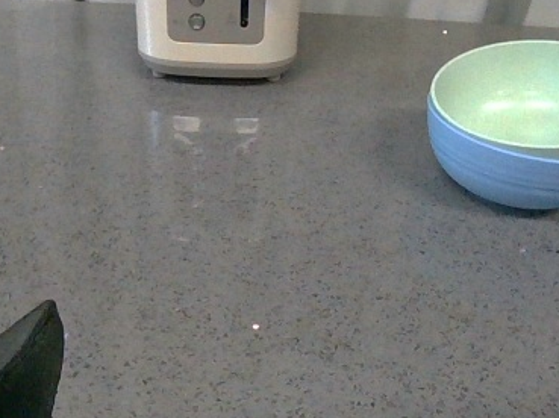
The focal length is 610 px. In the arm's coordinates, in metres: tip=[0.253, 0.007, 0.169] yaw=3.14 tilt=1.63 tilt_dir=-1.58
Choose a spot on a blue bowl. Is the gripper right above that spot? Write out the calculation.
Blue bowl: at (511, 179)
Where the gripper would land: below the picture
Error right in the picture ≈ 0.158 m
Error up in the picture ≈ 0.260 m
Picture right, in the arm's axes = (cos(yaw), sin(yaw)) = (cos(3.14), sin(3.14)) = (-1.000, 0.002)
Picture up, in the arm's axes = (-sin(yaw), cos(yaw)) = (-0.002, -1.000)
Move = error right × picture right + error up × picture up = 0.158 × (-1.000, 0.002) + 0.260 × (-0.002, -1.000) = (-0.159, -0.260) m
Target = tip + move = (0.253, 0.007) + (-0.159, -0.260) = (0.094, -0.253) m
Length of the move = √((-0.159)² + (-0.260)²) = 0.305 m
Lined up (within 0.02 m)? 0.305 ≥ 0.02, so no
